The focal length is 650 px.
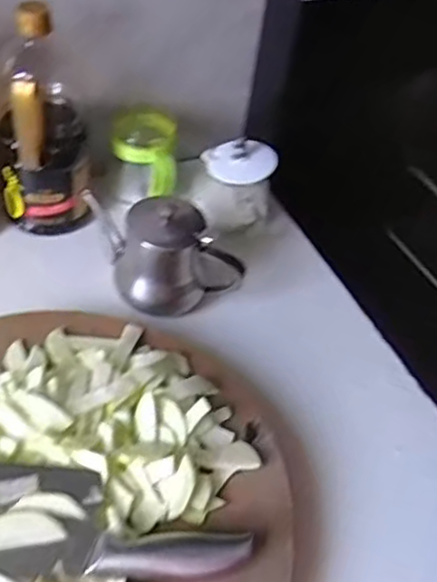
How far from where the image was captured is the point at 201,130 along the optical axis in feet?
2.89

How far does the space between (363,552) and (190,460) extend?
23.8 centimetres

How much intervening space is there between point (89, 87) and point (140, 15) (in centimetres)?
11.7

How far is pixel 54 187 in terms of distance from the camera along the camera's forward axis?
719 millimetres

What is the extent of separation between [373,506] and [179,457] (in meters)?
0.24

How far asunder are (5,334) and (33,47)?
29.5 centimetres

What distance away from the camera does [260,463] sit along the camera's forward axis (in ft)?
1.79

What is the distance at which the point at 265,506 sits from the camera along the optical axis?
533 mm

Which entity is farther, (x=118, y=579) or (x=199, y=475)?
(x=199, y=475)

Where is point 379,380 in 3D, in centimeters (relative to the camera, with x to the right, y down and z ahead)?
(16.7, 9.2, 69.6)

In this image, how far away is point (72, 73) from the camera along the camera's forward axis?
2.519ft

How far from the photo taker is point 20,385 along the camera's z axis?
1.729 feet

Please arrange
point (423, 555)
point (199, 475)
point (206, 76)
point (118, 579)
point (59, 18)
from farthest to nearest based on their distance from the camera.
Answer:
point (206, 76)
point (59, 18)
point (423, 555)
point (199, 475)
point (118, 579)

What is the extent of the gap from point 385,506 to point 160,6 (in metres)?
0.58

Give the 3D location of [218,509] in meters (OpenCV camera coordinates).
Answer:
(0.000, 0.169, 0.519)

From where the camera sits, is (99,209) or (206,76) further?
(206,76)

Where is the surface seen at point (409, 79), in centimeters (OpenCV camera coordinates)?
(26.9, -29.8, 90.8)

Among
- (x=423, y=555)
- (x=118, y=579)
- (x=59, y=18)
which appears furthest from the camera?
(x=59, y=18)

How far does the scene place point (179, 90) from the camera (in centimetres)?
83.0

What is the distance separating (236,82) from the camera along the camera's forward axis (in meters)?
0.85

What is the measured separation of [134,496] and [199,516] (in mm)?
53

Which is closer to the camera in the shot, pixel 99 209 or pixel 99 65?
pixel 99 209

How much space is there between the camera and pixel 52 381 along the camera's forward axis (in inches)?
21.12
